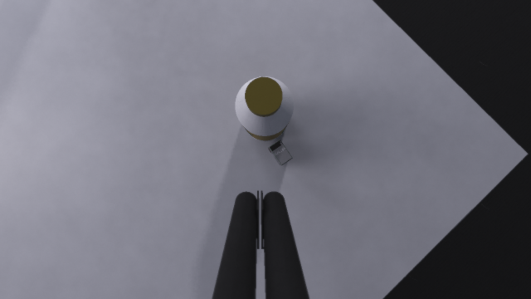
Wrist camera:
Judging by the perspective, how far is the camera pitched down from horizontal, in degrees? 88
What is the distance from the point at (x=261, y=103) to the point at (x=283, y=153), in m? 0.09
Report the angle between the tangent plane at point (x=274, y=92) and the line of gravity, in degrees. 90
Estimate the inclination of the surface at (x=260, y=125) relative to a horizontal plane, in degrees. 63
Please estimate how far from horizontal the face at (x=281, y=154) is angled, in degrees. 1
